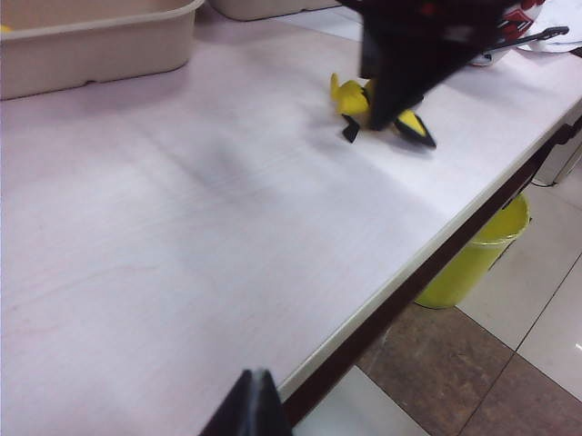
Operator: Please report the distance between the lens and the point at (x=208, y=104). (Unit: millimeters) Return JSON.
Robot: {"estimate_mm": 282}
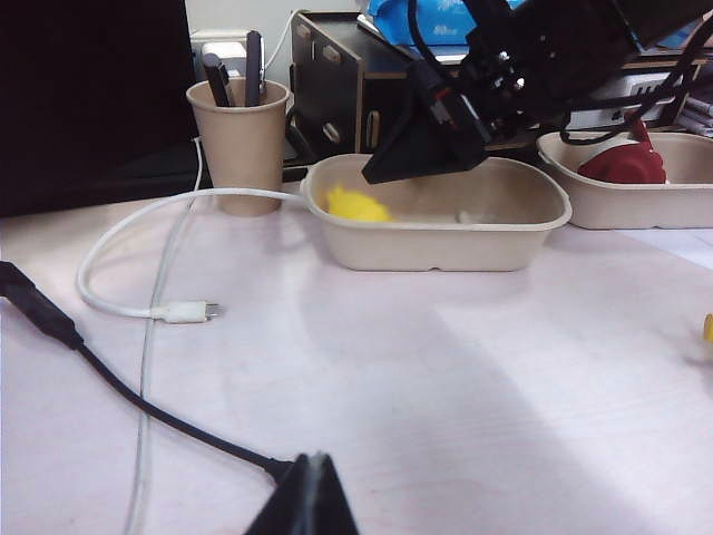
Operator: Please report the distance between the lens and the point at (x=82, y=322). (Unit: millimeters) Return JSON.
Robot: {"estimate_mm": 299}
